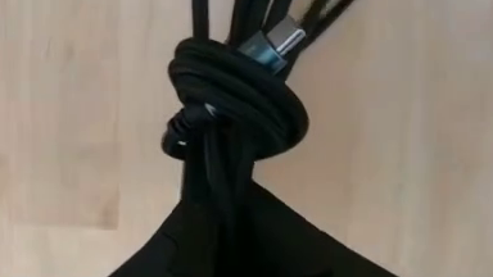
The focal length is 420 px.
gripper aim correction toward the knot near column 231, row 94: 0.1 cm right, 3.0 cm up
